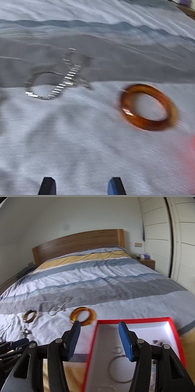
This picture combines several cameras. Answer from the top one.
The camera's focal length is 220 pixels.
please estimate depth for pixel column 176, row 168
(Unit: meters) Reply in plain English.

The picture puts pixel column 176, row 168 at a depth of 0.216 meters.

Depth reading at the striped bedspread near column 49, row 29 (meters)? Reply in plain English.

The striped bedspread near column 49, row 29 sits 0.431 meters from the camera.

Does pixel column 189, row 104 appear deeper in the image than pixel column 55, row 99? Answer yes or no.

Yes

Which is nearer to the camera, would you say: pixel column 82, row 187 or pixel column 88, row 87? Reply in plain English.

Of the two, pixel column 82, row 187 and pixel column 88, row 87, the one nearest the camera is pixel column 82, row 187.

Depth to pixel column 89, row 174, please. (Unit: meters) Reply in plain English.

In camera coordinates, pixel column 89, row 174 has a depth of 0.195 meters.

